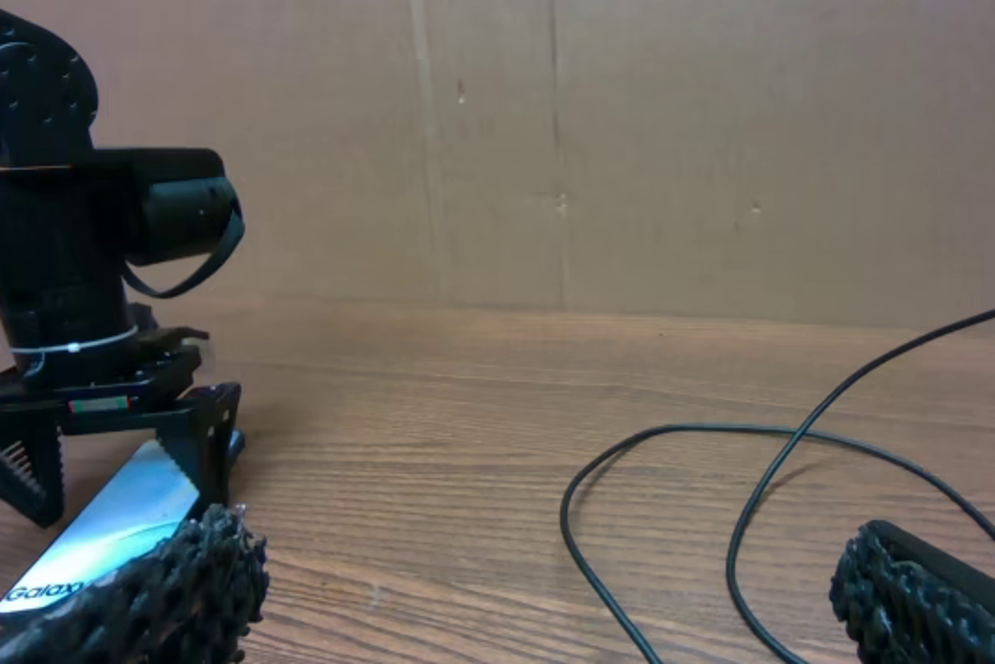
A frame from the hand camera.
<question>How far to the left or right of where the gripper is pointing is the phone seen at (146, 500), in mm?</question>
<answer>271 mm left</answer>
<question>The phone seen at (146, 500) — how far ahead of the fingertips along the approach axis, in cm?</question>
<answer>approximately 23 cm</answer>
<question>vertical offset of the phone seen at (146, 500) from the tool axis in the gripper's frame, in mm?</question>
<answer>189 mm down</answer>
